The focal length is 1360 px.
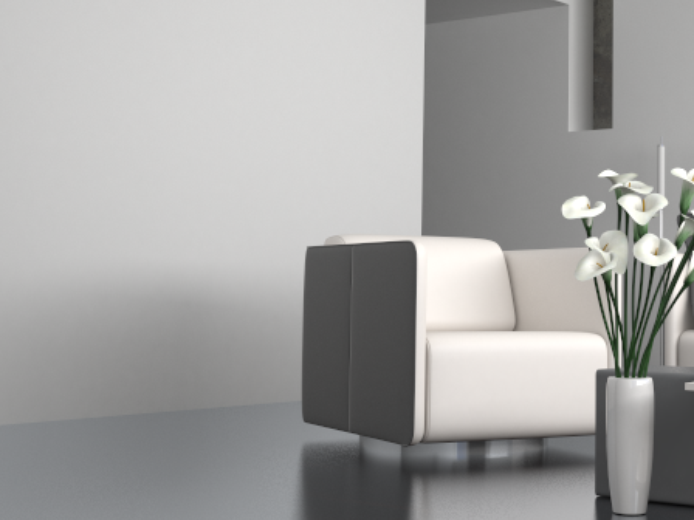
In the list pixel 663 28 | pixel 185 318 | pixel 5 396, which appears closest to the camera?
pixel 5 396

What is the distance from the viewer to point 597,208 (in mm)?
3004

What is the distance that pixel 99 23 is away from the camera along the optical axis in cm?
553

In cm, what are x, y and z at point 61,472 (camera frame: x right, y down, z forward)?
(-77, 58, 387)

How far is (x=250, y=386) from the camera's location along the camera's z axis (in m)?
6.15

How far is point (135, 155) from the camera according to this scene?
5670 mm

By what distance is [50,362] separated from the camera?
5371 mm

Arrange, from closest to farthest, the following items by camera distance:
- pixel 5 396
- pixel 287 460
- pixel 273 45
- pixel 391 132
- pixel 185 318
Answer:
pixel 287 460
pixel 5 396
pixel 185 318
pixel 273 45
pixel 391 132

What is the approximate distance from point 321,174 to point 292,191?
0.71 feet

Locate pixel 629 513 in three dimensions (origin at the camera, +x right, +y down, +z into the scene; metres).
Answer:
(0.65, 0.58, 3.10)

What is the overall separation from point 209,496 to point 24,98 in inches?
93.0

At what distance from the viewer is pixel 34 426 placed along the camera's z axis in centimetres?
517

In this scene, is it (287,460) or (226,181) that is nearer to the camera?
(287,460)

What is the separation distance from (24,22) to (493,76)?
3.88 m

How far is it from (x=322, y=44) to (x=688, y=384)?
393 cm

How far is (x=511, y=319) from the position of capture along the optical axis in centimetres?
483

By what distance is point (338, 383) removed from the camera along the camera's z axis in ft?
14.9

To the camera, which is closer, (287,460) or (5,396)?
(287,460)

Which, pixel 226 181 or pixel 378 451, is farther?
pixel 226 181

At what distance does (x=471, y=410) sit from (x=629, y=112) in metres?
4.15

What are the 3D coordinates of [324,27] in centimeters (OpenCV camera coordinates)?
(-11, -111, 651)

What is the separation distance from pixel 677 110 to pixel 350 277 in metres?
3.77

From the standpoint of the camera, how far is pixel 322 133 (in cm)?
650
